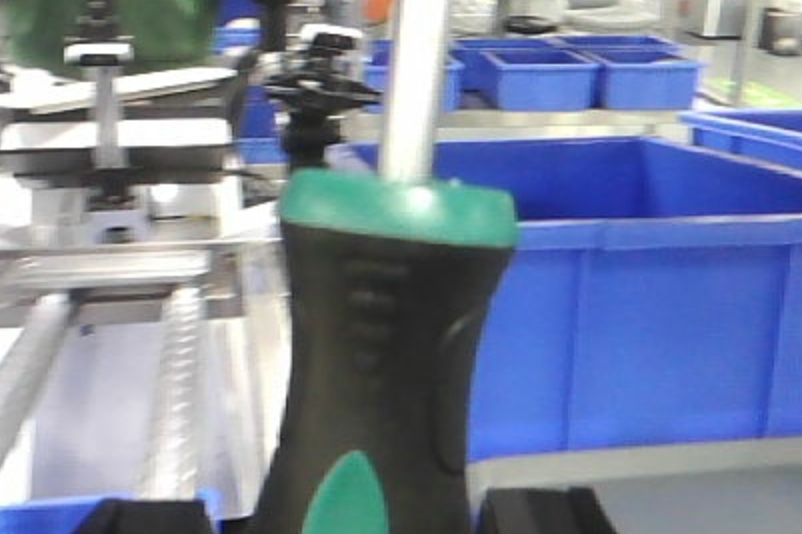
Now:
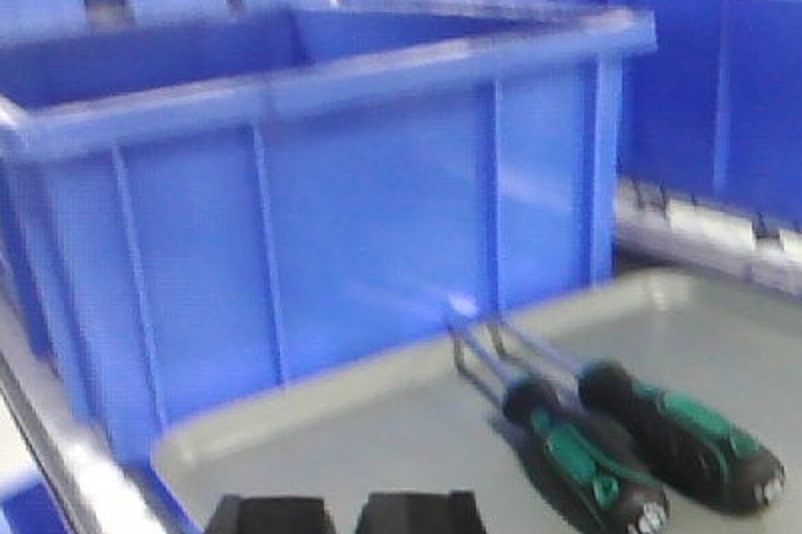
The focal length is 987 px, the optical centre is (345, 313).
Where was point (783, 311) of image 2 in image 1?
out of view
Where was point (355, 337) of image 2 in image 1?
[633, 427]
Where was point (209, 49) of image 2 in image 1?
[563, 166]
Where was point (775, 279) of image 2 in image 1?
out of view
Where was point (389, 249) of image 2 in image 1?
[676, 363]
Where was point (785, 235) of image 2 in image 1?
out of view
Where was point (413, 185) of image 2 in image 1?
[706, 317]
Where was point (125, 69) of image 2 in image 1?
[490, 173]
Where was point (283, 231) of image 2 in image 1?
[591, 333]
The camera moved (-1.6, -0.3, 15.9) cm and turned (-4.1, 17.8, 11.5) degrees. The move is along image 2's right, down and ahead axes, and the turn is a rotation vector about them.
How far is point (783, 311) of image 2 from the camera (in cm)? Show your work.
Same point in image 1: out of view, so can't triangulate
Estimated depth ≈ 53.5 cm
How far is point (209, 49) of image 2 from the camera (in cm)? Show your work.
Same point in image 1: (563, 166)
Lens distortion: small
Without the rotation = (563, 166) rotated by (4.1, -17.8, -11.5) degrees = (215, 86)
Shift in y = 86 - 49 = 37 px
Pixels from centre = 86 - 313 = -227 px
Depth = (focal length × move down - pixels from centre × move ahead) / shift = (987 × (-0.3) - (-227) × 15.9) / 37 = (-296.1 - (-3609.3)) / 37 = 3313.2 / 37 = 89.5 cm
